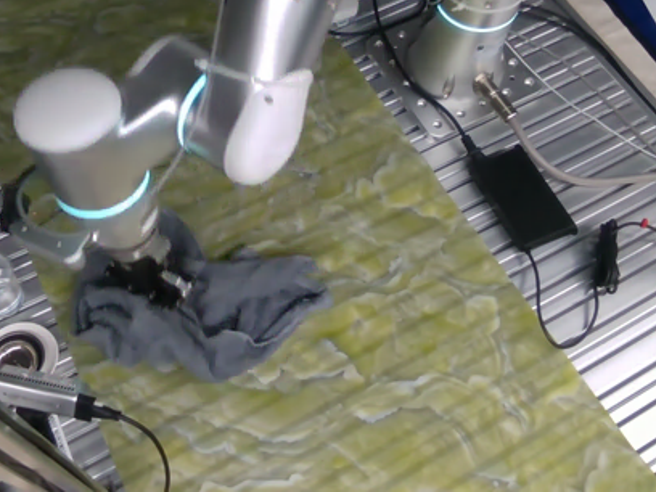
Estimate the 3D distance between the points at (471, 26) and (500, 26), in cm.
4.4
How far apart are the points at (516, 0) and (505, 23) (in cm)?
4.3
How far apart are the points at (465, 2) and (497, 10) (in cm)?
4.7
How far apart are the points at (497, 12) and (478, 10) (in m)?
0.028
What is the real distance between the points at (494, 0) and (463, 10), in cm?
4.7
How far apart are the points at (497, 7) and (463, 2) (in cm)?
4.7
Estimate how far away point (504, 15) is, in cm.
105.9
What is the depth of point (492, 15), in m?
1.052
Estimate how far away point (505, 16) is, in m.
1.065
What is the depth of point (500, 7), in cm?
104.0
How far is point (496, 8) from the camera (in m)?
1.041
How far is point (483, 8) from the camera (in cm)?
104.2
